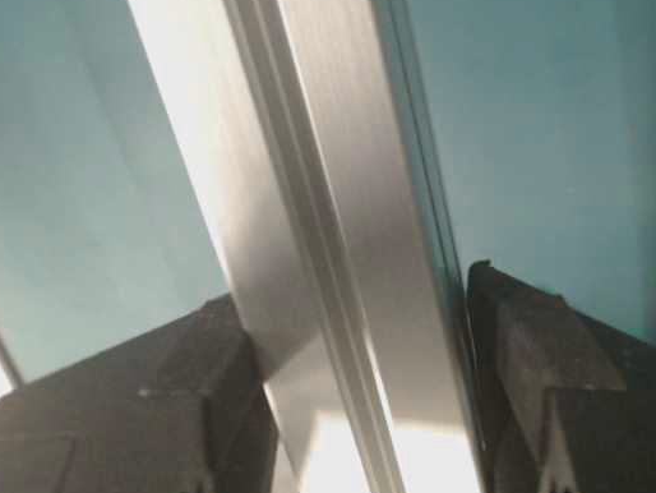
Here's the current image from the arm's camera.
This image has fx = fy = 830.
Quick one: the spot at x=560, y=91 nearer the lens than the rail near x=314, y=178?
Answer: no
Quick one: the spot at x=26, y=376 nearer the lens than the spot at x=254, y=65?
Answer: no
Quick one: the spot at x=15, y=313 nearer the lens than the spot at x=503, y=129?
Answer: no
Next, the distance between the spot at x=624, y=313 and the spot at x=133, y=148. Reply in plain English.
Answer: I'd say 30.9cm.
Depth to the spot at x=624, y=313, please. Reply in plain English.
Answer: It's roughly 50.1cm from the lens.
